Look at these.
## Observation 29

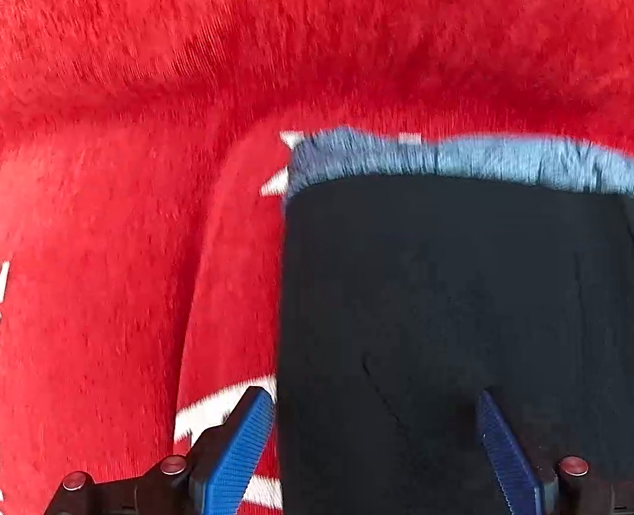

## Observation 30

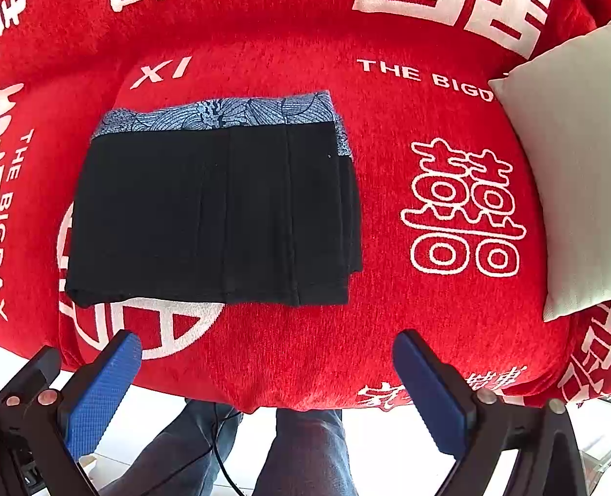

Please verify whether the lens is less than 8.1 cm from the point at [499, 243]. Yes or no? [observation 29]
No
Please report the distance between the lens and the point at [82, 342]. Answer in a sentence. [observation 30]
From the lens, the point at [82, 342] is about 30.6 cm away.
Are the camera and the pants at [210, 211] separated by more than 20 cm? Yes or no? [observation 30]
Yes
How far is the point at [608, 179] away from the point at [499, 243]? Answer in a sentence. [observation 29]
The vector from the point at [608, 179] to the point at [499, 243] has a length of 9.5 cm.
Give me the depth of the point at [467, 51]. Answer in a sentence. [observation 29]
The image puts the point at [467, 51] at a depth of 20.2 cm.
